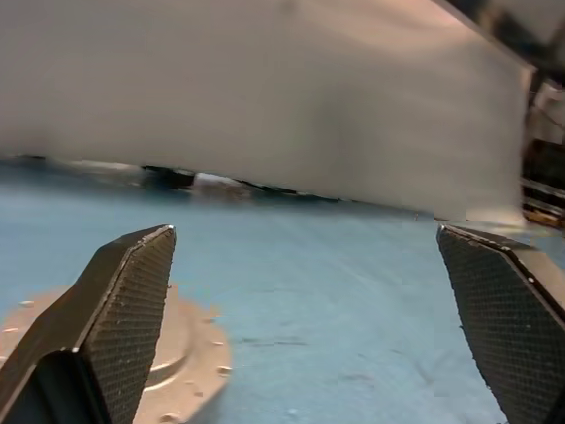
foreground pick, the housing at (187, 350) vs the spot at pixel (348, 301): the housing at (187, 350)
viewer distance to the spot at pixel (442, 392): 0.262 meters
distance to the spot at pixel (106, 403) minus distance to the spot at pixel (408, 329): -0.267 meters
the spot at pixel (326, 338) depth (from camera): 0.286 meters
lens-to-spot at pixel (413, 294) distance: 0.405 meters
